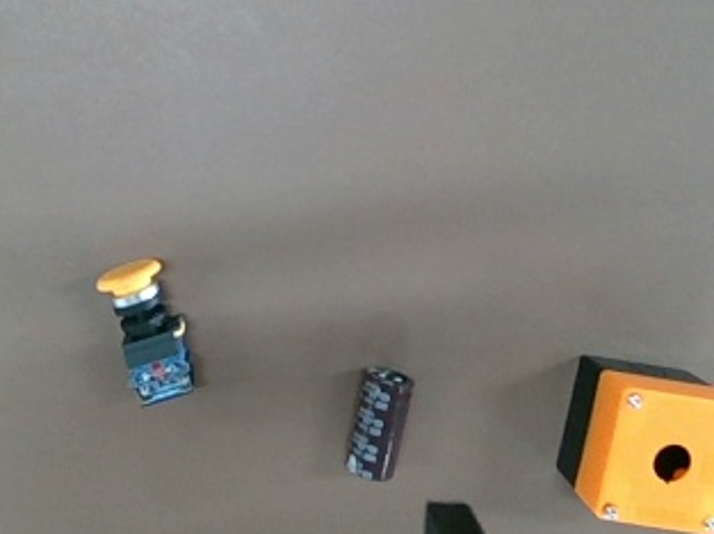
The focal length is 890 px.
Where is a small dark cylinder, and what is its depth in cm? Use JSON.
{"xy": [379, 423], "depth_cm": 51.8}
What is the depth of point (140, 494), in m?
0.554
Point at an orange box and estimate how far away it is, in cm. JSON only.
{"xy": [655, 450], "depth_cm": 48.3}
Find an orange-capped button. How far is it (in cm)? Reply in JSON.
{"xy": [144, 327], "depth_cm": 51.0}
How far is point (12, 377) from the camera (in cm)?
54.4
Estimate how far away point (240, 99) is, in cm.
52.0
